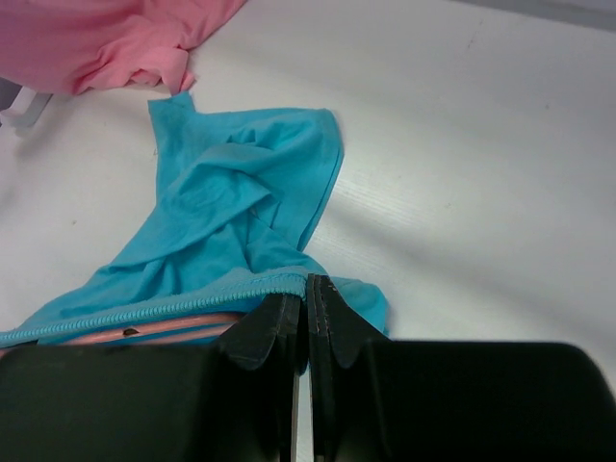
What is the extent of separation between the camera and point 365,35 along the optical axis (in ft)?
1.40

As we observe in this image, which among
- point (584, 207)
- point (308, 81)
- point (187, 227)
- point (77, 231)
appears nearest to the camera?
point (584, 207)

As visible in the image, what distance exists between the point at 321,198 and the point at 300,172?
35 mm

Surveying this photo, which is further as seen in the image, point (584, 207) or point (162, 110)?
point (162, 110)

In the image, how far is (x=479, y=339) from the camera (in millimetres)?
323

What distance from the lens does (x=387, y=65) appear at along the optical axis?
1.339 feet

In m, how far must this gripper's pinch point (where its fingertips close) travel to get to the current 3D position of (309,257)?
0.22

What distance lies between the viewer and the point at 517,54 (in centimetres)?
37.3

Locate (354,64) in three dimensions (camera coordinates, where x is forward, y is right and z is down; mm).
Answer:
(419, 56, -183)

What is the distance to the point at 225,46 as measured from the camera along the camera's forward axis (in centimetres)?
47.6

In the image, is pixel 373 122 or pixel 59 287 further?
pixel 59 287

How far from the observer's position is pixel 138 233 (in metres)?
0.41

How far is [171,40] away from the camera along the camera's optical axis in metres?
0.47

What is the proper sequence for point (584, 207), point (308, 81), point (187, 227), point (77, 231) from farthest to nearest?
point (77, 231) → point (308, 81) → point (187, 227) → point (584, 207)

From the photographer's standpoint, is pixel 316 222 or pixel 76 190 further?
pixel 76 190

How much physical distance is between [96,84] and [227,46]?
19.1 cm

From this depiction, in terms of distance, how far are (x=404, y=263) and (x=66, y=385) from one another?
338mm

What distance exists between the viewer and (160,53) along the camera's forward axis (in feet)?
1.51

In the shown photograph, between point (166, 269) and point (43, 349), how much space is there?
37.3cm

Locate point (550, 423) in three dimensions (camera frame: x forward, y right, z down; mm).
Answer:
(29, 19, 15)

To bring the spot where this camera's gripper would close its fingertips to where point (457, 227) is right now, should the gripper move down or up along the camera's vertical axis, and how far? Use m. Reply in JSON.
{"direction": "up", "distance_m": 0.022}

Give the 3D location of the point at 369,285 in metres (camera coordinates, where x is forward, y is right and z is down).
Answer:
(0.350, 0.059, 0.051)

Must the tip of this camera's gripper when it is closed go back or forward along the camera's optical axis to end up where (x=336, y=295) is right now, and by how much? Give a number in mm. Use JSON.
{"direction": "back", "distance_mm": 35}

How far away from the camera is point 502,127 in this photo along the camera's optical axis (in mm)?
358

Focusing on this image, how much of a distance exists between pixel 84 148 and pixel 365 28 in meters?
0.39

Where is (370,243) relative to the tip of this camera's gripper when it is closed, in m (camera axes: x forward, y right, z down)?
(0.214, 0.062, -0.007)
